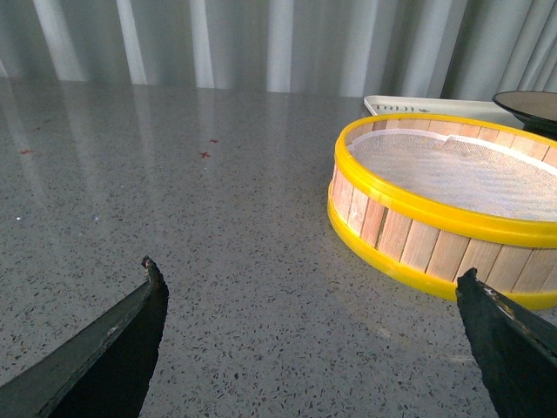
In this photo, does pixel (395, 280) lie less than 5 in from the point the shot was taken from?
No.
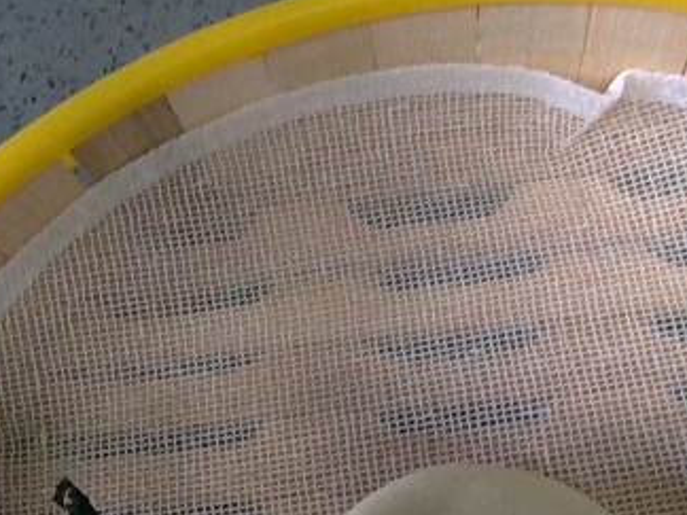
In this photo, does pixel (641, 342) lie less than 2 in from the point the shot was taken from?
No.
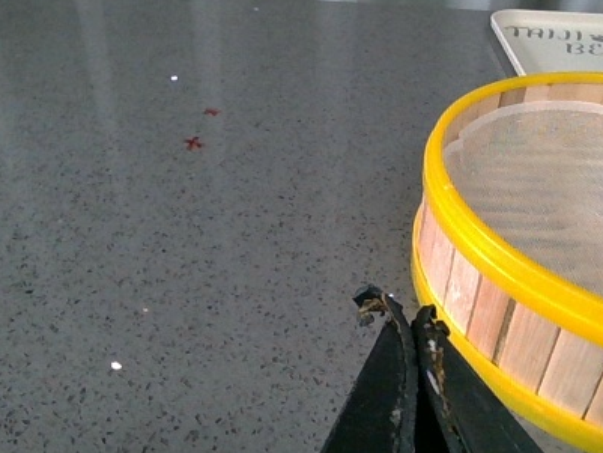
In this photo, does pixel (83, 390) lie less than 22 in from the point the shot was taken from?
Yes.
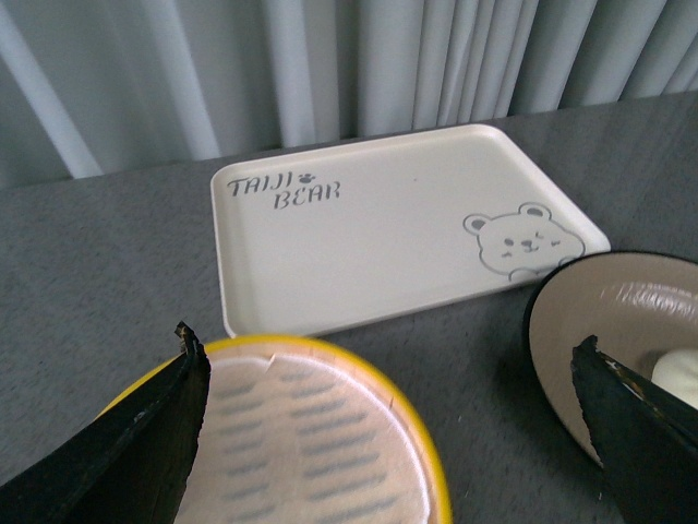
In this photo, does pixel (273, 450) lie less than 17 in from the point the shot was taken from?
Yes.
